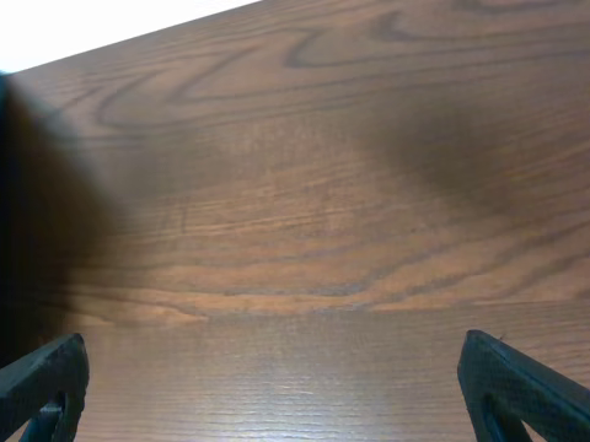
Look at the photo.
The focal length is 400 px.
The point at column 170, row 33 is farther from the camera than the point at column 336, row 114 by 9.0 cm.
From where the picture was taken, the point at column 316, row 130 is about 38.0 cm away.
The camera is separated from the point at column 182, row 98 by 43.4 cm.
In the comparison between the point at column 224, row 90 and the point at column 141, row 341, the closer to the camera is the point at column 141, row 341.
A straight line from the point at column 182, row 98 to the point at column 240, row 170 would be 12.0 cm long.
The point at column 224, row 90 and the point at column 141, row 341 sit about 26.8 cm from each other.
